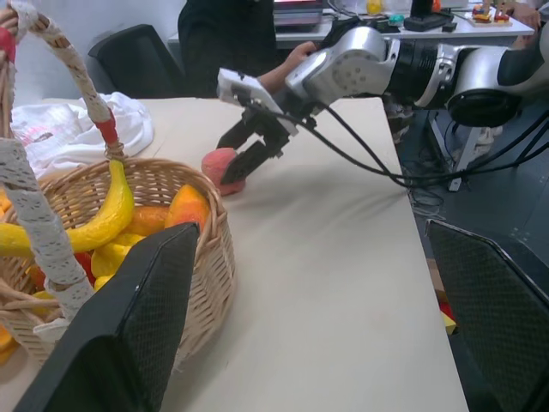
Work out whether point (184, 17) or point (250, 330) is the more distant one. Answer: point (184, 17)
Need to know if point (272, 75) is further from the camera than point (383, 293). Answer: yes
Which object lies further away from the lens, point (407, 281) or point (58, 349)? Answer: point (407, 281)
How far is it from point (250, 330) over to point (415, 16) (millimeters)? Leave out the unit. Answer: 1504
